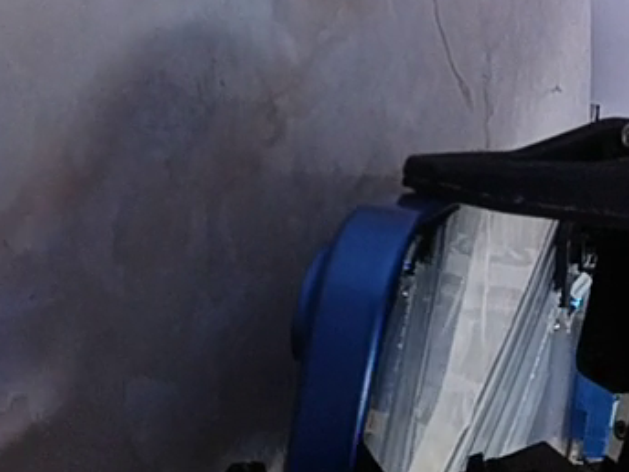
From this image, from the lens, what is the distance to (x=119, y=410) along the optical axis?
8.9 centimetres

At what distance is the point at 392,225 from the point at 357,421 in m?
0.028

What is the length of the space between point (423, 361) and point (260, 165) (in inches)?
4.44

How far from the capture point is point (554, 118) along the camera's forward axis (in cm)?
40.0

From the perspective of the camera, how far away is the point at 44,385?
0.076m

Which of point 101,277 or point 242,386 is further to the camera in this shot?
point 242,386

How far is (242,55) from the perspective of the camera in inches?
4.06

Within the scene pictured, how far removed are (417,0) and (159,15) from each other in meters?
0.103

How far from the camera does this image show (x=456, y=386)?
0.819 ft

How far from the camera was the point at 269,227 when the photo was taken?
4.65 inches

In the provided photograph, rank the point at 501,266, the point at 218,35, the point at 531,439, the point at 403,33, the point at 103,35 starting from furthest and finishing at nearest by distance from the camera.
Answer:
the point at 531,439
the point at 501,266
the point at 403,33
the point at 218,35
the point at 103,35

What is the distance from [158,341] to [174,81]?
0.038m

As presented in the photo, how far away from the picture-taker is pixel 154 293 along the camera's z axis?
93 mm

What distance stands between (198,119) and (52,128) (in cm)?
2.8

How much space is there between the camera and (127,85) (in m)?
0.082

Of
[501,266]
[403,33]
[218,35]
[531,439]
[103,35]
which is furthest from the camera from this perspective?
[531,439]

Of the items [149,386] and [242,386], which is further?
[242,386]

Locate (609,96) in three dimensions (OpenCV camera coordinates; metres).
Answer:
(0.339, -0.157, 0.677)

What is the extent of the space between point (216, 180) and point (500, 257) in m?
0.213

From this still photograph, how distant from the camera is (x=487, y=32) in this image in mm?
235

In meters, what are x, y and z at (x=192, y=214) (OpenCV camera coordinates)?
(-0.019, -0.003, 0.098)

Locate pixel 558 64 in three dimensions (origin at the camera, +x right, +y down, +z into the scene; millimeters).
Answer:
(163, -112, 399)

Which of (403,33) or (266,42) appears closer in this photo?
(266,42)
